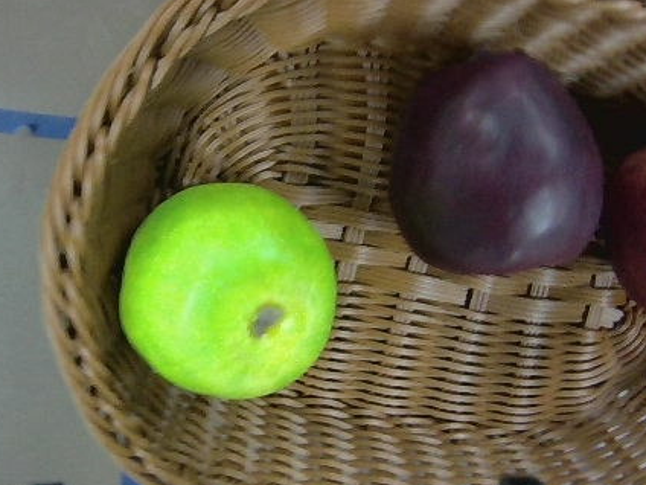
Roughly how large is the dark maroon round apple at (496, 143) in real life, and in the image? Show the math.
True span: about 7.8 cm
Edges: (496, 54), (496, 272)
Apparent span = 272 - 54 = 218 px
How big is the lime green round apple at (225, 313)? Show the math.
True span: about 7.9 cm
Edges: (212, 396), (246, 185)
Apparent span = sqrt((246 - 212)^2 + (396 - 185)^2) = 214 px
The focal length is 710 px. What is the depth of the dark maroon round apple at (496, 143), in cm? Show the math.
Distance from the camera = focal length * true span / apparent span = 710 * 7.8 / 218 = 25.4 cm
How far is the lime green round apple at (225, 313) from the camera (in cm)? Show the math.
Distance from the camera = focal length * true span / apparent span = 710 * 7.9 / 214 = 26.2 cm
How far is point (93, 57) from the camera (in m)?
0.297
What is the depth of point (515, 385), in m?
0.335
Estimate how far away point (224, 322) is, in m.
0.250
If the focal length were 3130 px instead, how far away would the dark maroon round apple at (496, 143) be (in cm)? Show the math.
Distance from the camera = focal length * true span / apparent span = 3130 * 7.8 / 218 = 112.0 cm
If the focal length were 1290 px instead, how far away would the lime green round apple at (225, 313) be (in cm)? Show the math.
Distance from the camera = focal length * true span / apparent span = 1290 * 7.9 / 214 = 47.6 cm
